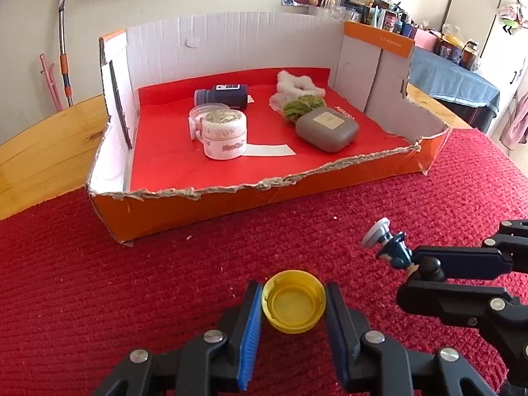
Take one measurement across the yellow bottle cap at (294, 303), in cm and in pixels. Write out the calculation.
True size ≈ 3.1 cm
Opposite edges: (294, 269), (294, 334)
Size in the image = 334 − 269 = 65 px
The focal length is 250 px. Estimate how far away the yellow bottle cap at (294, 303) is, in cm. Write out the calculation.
Distance = focal length × true size / size in the image = 250 × 3.1 / 65 = 11.9 cm
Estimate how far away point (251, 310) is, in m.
0.09
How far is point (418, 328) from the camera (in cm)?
12.8
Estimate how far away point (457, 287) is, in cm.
9.2
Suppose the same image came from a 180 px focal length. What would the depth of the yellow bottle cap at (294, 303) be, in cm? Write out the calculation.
Distance = focal length × true size / size in the image = 180 × 3.1 / 65 = 8.6 cm
